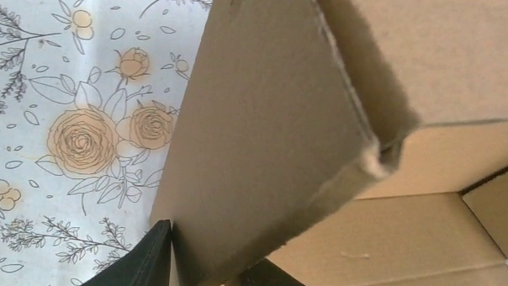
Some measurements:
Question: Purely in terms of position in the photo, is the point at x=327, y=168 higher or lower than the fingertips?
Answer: Higher

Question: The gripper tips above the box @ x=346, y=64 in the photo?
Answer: No

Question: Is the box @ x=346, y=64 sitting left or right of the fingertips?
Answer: Right

